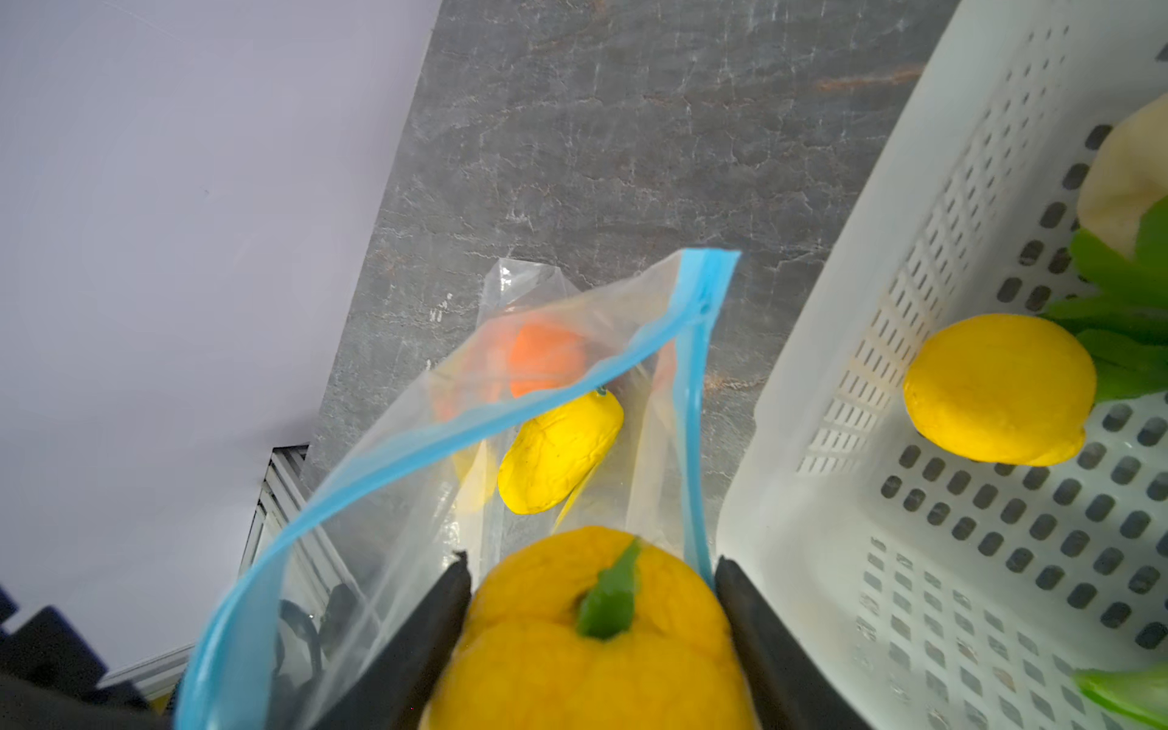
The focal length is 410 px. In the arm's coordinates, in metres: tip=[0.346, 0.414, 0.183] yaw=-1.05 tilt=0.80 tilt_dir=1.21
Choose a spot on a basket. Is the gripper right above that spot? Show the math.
Basket: at (853, 443)
Going straight down, the gripper lands at: (585, 585)
Offset right in the image ≈ 0.053 m
Offset up in the image ≈ 0.022 m
Image right, in the arm's axes = (cos(yaw), sin(yaw)) = (cos(-1.05), sin(-1.05)) = (0.498, -0.867)
Image up, in the arm's axes = (-sin(yaw), cos(yaw)) = (0.867, 0.498)
Move = offset right × image right + offset up × image up = 0.053 × (0.498, -0.867) + 0.022 × (0.867, 0.498) = (0.045, -0.035) m
New position = tip + move = (0.346, 0.414) + (0.045, -0.035) = (0.391, 0.379) m
Length of the move = √(0.045² + (-0.035)²) = 0.057 m
Lined up (within 0.02 m)? 0.057 ≥ 0.02, so no
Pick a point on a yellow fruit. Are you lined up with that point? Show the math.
Yellow fruit: at (560, 452)
Going straight down, the gripper lands at: (585, 585)
Offset right in the image ≈ -0.085 m
Offset up in the image ≈ 0.014 m
Image right, in the arm's axes = (cos(yaw), sin(yaw)) = (cos(-1.05), sin(-1.05)) = (0.498, -0.867)
Image up, in the arm's axes = (-sin(yaw), cos(yaw)) = (0.867, 0.498)
Move = offset right × image right + offset up × image up = -0.085 × (0.498, -0.867) + 0.014 × (0.867, 0.498) = (-0.030, 0.081) m
New position = tip + move = (0.346, 0.414) + (-0.030, 0.081) = (0.316, 0.495) m
Length of the move = √((-0.030)² + 0.081²) = 0.086 m
Lined up (within 0.02 m)? 0.086 ≥ 0.02, so no
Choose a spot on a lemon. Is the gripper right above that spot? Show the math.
Lemon: at (998, 388)
Going straight down, the gripper lands at: (585, 585)
Offset right in the image ≈ 0.097 m
Offset up in the image ≈ 0.044 m
Image right, in the arm's axes = (cos(yaw), sin(yaw)) = (cos(-1.05), sin(-1.05)) = (0.498, -0.867)
Image up, in the arm's axes = (-sin(yaw), cos(yaw)) = (0.867, 0.498)
Move = offset right × image right + offset up × image up = 0.097 × (0.498, -0.867) + 0.044 × (0.867, 0.498) = (0.086, -0.062) m
New position = tip + move = (0.346, 0.414) + (0.086, -0.062) = (0.432, 0.352) m
Length of the move = √(0.086² + (-0.062)²) = 0.106 m
Lined up (within 0.02 m)? 0.106 ≥ 0.02, so no
